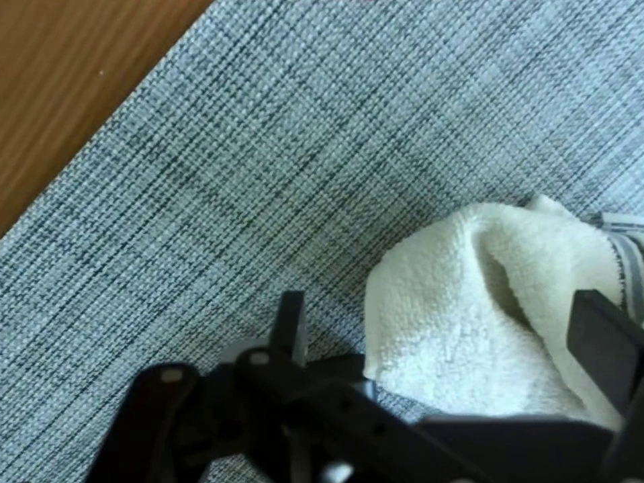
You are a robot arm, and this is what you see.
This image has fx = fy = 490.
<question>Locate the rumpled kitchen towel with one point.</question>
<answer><553, 282></answer>
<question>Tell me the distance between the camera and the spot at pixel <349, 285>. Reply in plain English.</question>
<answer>22.7 centimetres, roughly.</answer>
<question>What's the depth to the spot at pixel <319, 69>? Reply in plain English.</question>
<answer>It's about 19.8 centimetres away.</answer>
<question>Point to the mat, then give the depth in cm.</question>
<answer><183, 202>, 20.8 centimetres</answer>
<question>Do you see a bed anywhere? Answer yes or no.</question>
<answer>no</answer>
